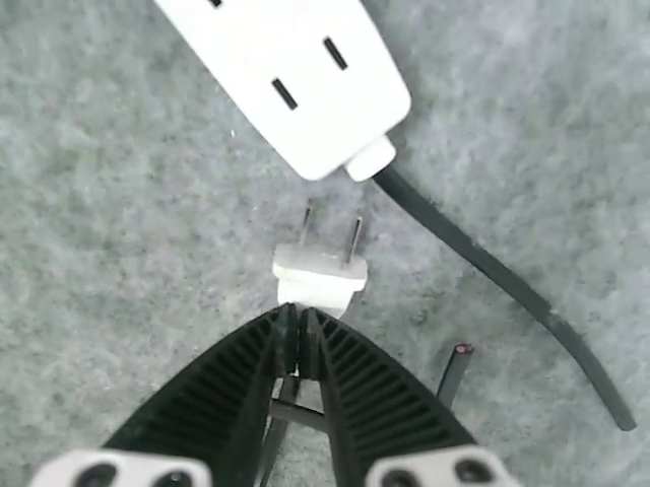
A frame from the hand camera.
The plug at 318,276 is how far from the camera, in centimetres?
Roughly 11.8 centimetres.
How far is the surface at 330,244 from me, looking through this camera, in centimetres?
Roughly 11.8 centimetres.
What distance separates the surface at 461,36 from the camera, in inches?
Roughly 4.0 inches.
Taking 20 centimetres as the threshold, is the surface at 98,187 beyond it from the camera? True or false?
False.
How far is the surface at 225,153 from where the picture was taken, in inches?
Roughly 4.2 inches.
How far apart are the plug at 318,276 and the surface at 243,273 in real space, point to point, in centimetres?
Roughly 2.0 centimetres.
